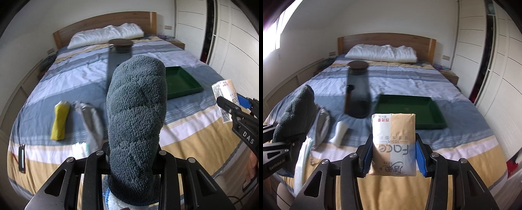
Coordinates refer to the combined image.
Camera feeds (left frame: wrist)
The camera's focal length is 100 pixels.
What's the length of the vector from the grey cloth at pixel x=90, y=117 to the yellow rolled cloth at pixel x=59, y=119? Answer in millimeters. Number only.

144

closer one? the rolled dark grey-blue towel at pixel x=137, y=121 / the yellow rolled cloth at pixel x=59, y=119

rolled dark grey-blue towel

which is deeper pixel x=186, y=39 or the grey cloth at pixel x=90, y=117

pixel x=186, y=39

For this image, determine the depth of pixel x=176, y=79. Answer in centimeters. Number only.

49.1

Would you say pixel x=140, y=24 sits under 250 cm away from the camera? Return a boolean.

true

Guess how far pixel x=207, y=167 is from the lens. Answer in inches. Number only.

8.2

